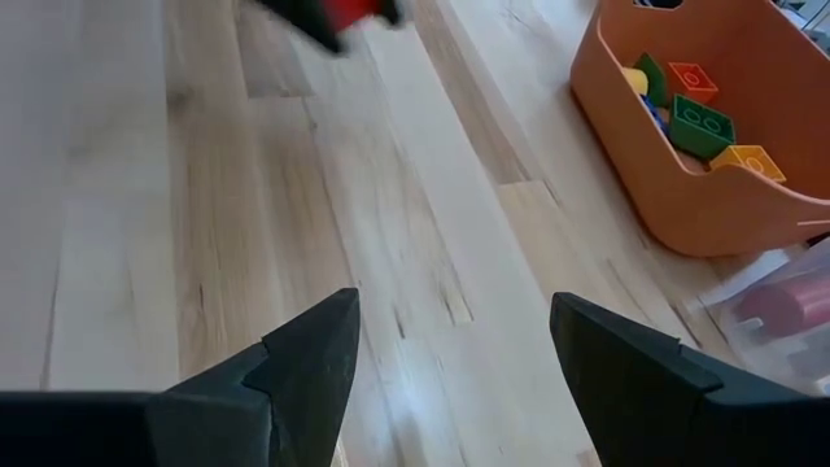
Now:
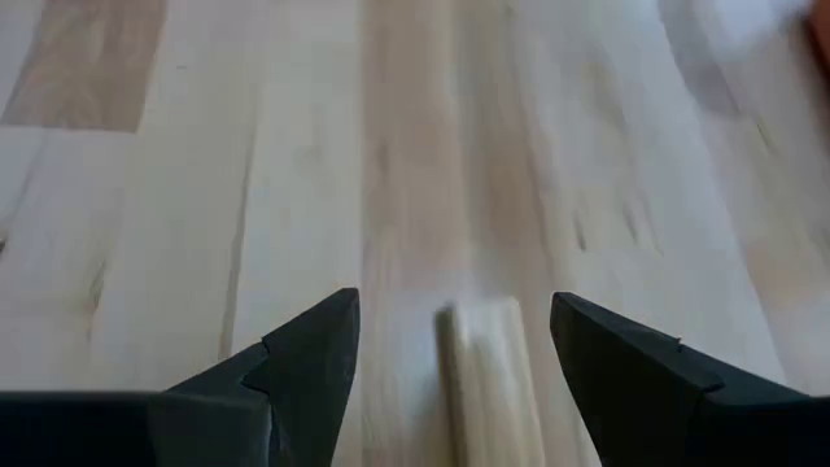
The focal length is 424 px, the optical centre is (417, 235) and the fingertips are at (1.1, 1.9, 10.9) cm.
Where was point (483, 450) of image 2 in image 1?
out of view
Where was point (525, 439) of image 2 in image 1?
out of view
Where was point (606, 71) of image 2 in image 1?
[408, 165]
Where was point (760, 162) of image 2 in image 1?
[551, 217]
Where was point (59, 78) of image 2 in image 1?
out of view
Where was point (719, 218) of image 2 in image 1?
[523, 277]
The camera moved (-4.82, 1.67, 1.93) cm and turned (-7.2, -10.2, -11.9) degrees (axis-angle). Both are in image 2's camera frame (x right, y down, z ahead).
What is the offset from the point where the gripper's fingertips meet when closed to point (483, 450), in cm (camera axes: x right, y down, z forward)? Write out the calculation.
Match in image 1: out of view, so can't triangulate
Depth ≈ 14.2 cm
Right of the camera = (x − centre x) × depth / focal length = (483 − 417) × 14.2 / 424 = 2.2 cm
Down from the camera = (y − centre y) × depth / focal length = (450 − 235) × 14.2 / 424 = 7.2 cm
From the fingertips = (right, down, depth) − fingertips = (2.2, 7.2, 14.2) − (1.1, 1.9, 10.9) = (1.1, 5.3, 3.3) cm
If I closed now, would that point be between the fingertips? no
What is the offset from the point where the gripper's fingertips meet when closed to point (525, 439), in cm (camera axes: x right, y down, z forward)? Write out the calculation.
Match in image 1: out of view, so can't triangulate
Depth ≈ 14.6 cm
Right of the camera = (x − centre x) × depth / focal length = (525 − 417) × 14.6 / 424 = 3.7 cm
Down from the camera = (y − centre y) × depth / focal length = (439 − 235) × 14.6 / 424 = 7.0 cm
From the fingertips = (right, down, depth) − fingertips = (3.7, 7.0, 14.6) − (1.1, 1.9, 10.9) = (2.6, 5.1, 3.7) cm
If I closed now, would that point be between the fingertips? no
